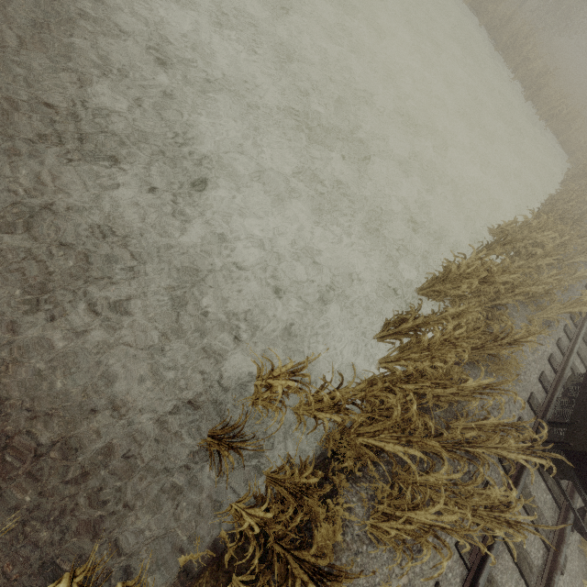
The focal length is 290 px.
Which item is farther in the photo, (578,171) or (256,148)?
(578,171)

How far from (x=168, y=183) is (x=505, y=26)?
1063 inches

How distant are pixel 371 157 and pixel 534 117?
19.9m

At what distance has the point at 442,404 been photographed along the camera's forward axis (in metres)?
5.59

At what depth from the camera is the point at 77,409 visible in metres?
3.56

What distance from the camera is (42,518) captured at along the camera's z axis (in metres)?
3.13

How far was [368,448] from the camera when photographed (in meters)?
5.06

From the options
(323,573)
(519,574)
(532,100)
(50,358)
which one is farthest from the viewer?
(532,100)

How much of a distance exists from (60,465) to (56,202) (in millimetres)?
3413

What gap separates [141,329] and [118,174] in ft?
8.41

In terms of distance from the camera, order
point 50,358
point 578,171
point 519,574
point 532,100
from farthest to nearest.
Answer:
point 532,100
point 578,171
point 519,574
point 50,358

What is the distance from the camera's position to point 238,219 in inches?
223

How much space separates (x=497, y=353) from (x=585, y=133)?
30760 millimetres

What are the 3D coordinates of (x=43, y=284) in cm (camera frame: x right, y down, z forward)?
(-321, -11, 377)

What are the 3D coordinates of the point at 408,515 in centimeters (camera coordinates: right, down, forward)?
(150, 288, 382)

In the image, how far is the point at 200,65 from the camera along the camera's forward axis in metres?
6.36

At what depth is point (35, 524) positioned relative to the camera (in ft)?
10.1

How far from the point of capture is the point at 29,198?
399 cm

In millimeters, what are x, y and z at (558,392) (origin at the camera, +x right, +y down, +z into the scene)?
(6815, 2539, 7559)

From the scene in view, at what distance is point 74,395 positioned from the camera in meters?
3.59

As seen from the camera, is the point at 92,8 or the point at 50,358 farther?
the point at 92,8

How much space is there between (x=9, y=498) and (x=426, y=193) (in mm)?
11499

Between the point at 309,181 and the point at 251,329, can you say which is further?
the point at 309,181
